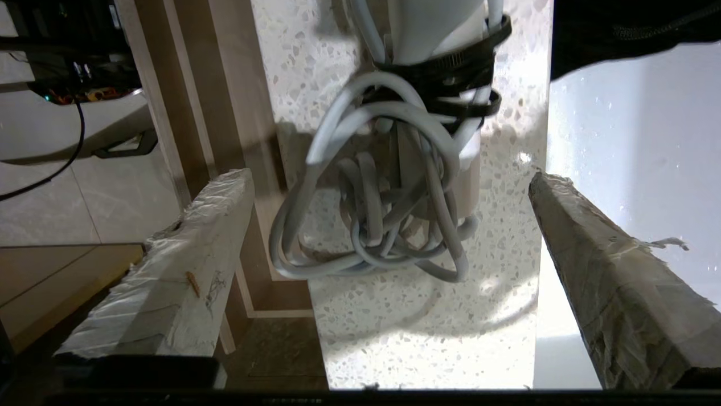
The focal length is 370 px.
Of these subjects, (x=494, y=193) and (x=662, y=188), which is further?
(x=662, y=188)

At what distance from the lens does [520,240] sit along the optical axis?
0.652 feet

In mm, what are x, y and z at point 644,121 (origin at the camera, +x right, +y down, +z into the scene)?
(237, -68, 303)

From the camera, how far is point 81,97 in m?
0.693

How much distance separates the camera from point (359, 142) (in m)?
0.179

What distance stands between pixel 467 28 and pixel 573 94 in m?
0.215

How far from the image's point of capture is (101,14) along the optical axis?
654 millimetres

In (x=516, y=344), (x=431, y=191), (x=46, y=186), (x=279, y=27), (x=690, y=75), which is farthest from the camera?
(x=46, y=186)

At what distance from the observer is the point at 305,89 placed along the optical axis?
7.31 inches

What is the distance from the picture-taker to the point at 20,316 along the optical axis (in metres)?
0.718

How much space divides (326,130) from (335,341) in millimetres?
149

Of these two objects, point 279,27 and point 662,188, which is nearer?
point 279,27

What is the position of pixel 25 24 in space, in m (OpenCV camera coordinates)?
(-0.553, -0.295, 0.611)

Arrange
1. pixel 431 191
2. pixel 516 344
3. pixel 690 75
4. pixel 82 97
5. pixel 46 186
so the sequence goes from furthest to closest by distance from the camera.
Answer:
1. pixel 46 186
2. pixel 82 97
3. pixel 690 75
4. pixel 516 344
5. pixel 431 191

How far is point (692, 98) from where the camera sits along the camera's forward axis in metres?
0.295

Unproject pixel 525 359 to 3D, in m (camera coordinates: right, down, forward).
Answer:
(0.101, 0.096, 0.224)

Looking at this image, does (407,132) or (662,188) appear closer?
(407,132)

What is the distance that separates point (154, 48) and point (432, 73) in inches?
21.16

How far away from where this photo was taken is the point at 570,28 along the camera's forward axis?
0.257 metres

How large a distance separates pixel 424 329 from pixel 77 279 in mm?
910

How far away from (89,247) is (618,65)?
112.3 centimetres

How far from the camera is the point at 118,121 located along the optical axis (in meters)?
0.704

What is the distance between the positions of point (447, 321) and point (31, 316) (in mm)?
867
